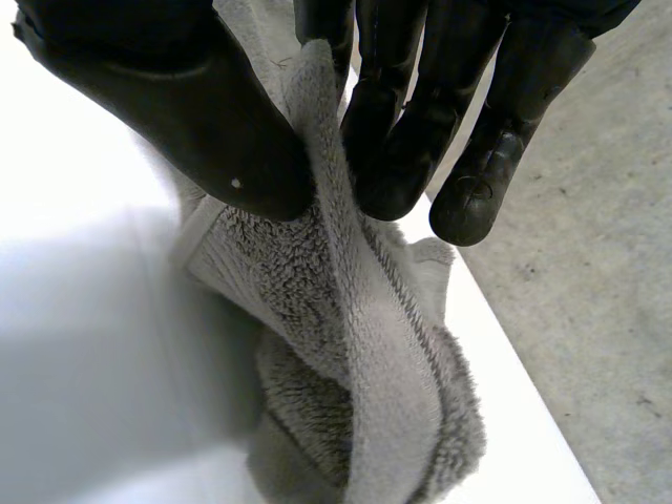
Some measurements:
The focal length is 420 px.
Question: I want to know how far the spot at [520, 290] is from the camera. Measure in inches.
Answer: 23.3 in.

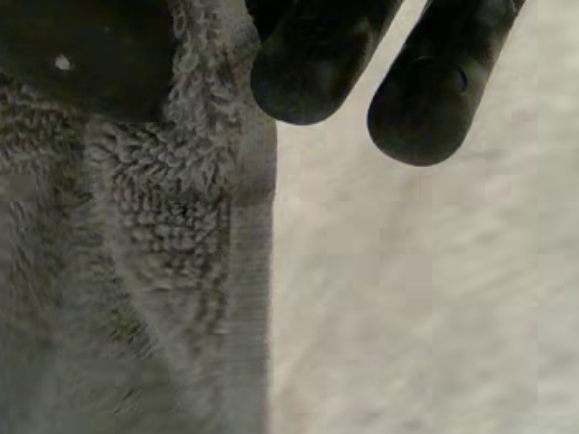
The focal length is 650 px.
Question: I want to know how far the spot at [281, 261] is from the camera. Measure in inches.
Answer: 27.7 in.

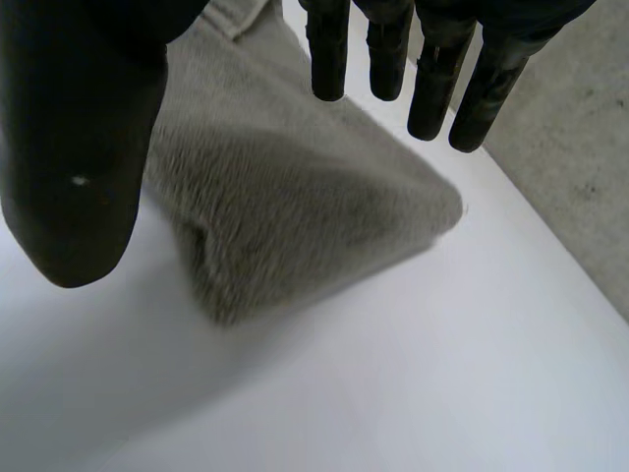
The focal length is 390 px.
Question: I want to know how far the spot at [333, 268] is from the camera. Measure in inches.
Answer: 13.9 in.

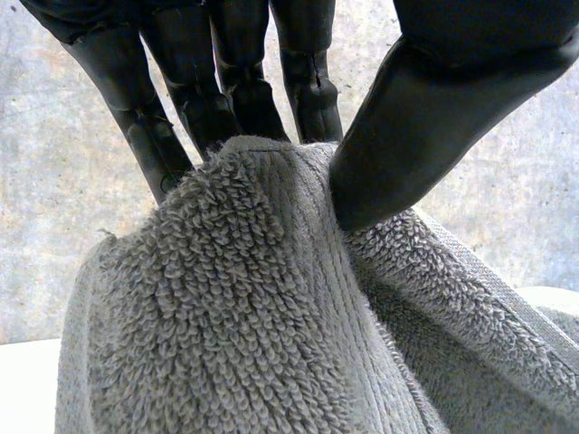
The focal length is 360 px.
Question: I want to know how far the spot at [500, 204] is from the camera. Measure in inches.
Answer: 32.3 in.

